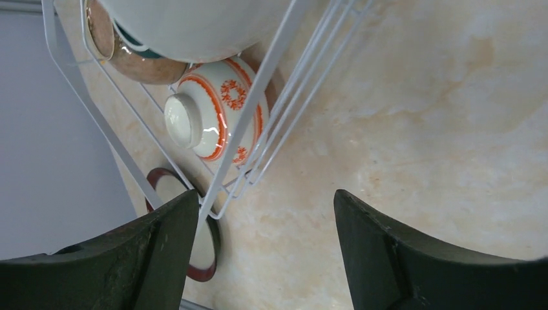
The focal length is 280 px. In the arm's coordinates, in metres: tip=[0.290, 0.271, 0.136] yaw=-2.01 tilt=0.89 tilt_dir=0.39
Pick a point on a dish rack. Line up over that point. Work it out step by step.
Dish rack: pixel (335, 19)
Going straight down, the gripper lands at: (365, 149)
Gap right in the image ≈ -0.032 m
Gap up in the image ≈ 0.101 m
Image right, in the arm's axes = (cos(yaw), sin(yaw)) = (cos(-2.01), sin(-2.01)) = (-0.425, -0.905)
Image up, in the arm's axes = (-sin(yaw), cos(yaw)) = (0.905, -0.425)
Move = gap right × image right + gap up × image up = -0.032 × (-0.425, -0.905) + 0.101 × (0.905, -0.425) = (0.105, -0.014) m
Target = tip + move = (0.290, 0.271) + (0.105, -0.014) = (0.395, 0.257) m
Distance to move = √(0.105² + (-0.014)²) = 0.106 m
Lined up before the move (within 0.02 m)? 0.106 ≥ 0.02, so no
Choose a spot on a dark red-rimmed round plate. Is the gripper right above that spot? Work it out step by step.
Dark red-rimmed round plate: pixel (168, 185)
Going straight down, the gripper lands at: (365, 149)
Gap right in the image ≈ -0.336 m
Gap up in the image ≈ -0.131 m
Image right, in the arm's axes = (cos(yaw), sin(yaw)) = (cos(-2.01), sin(-2.01)) = (-0.425, -0.905)
Image up, in the arm's axes = (-sin(yaw), cos(yaw)) = (0.905, -0.425)
Move = gap right × image right + gap up × image up = -0.336 × (-0.425, -0.905) + (-0.131) × (0.905, -0.425) = (0.024, 0.360) m
Target = tip + move = (0.290, 0.271) + (0.024, 0.360) = (0.314, 0.631) m
Distance to move = √(0.024² + 0.360²) = 0.361 m
Lined up (within 0.02 m)? 0.361 ≥ 0.02, so no
